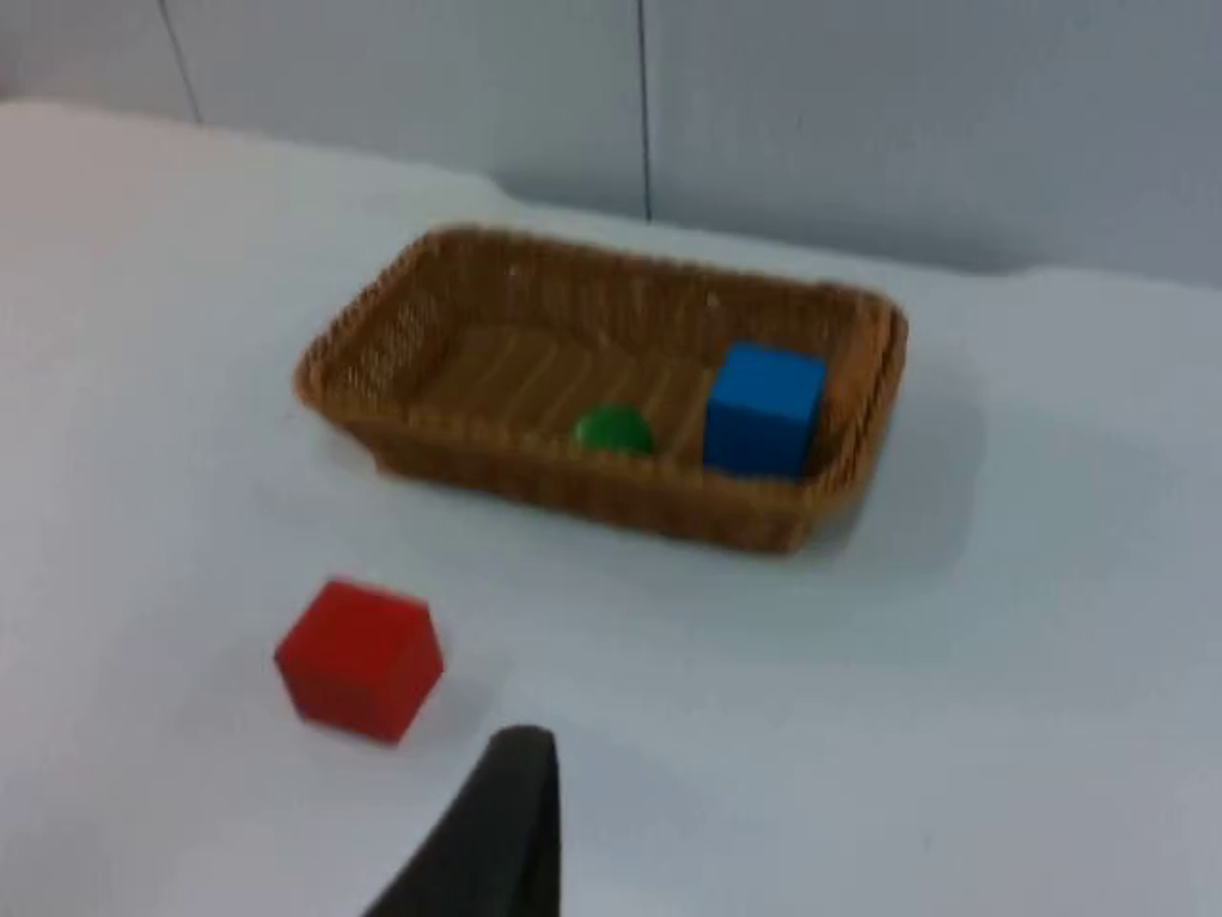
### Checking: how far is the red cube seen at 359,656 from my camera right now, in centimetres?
Approximately 47.4 centimetres.

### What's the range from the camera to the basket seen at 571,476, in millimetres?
I'd estimate 554 millimetres.

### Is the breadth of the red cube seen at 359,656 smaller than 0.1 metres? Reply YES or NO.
YES

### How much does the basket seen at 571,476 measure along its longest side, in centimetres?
Somewhere around 29.8 centimetres.

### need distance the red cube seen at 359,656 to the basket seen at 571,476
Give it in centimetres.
Around 13.7 centimetres.

